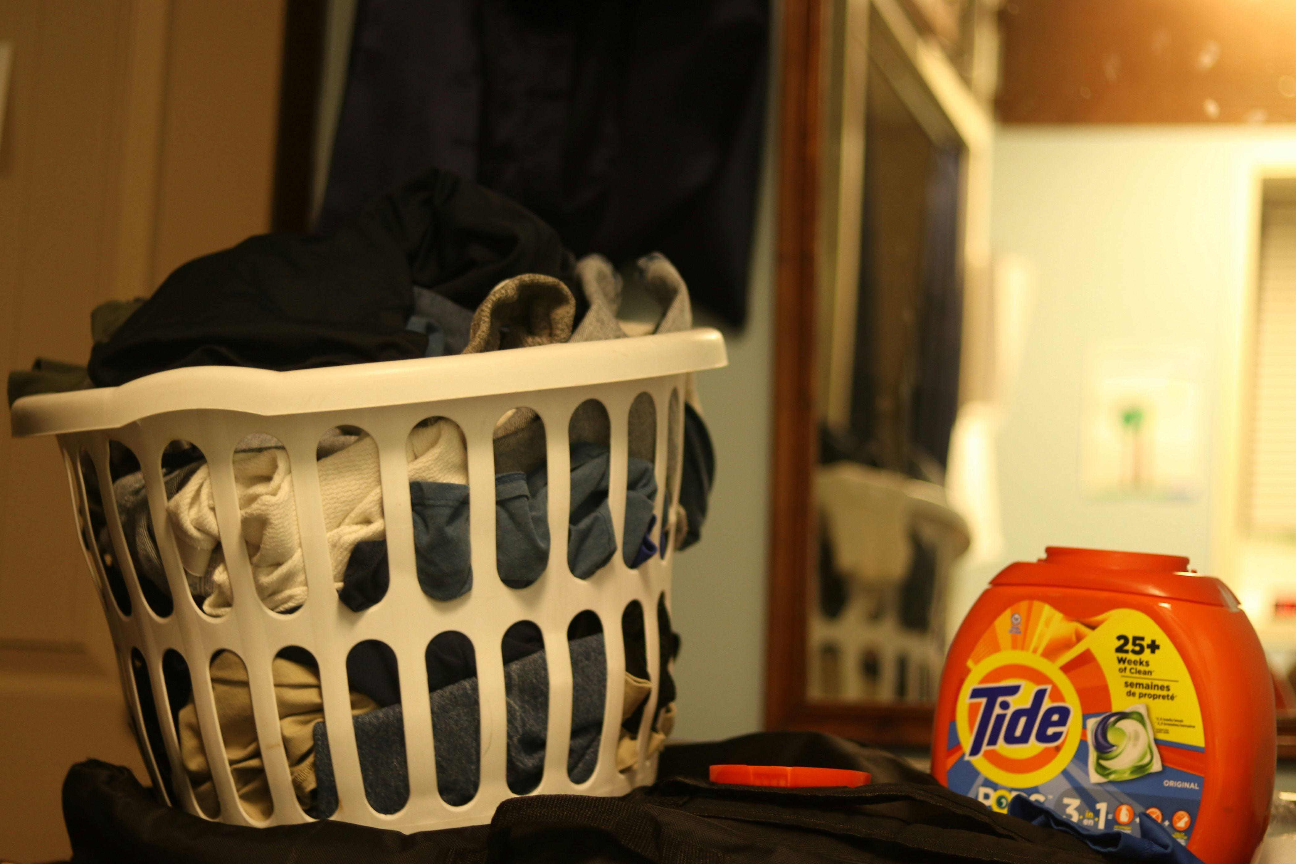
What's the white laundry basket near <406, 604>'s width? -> 40.0 cm
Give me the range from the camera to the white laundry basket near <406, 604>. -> 89.2 cm
